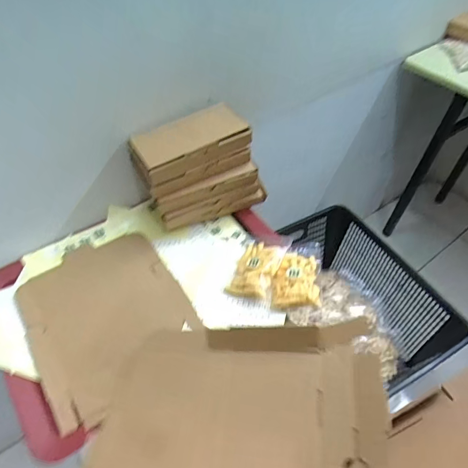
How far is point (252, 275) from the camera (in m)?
0.672
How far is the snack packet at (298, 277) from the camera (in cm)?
66.5
